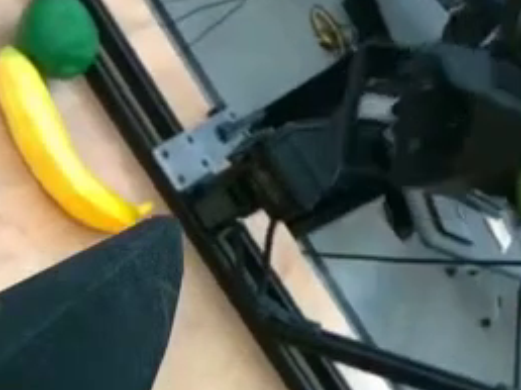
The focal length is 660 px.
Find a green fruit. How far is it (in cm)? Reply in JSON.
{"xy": [59, 33], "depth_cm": 56.9}
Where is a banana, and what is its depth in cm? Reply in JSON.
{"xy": [59, 140], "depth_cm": 53.6}
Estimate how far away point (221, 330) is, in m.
0.64
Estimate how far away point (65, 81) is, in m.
0.62
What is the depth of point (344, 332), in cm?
82.8
